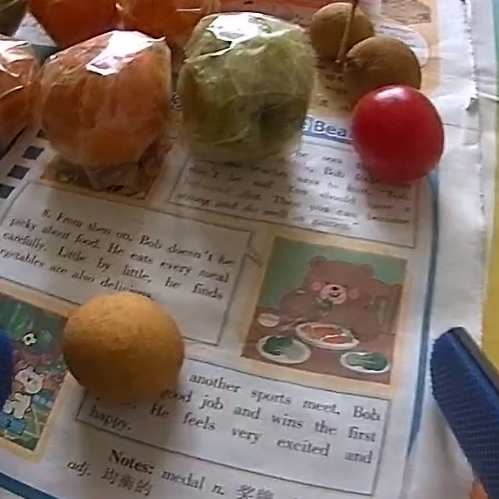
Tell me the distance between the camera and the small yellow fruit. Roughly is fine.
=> 4 inches
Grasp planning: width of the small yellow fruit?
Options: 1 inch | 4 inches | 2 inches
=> 1 inch
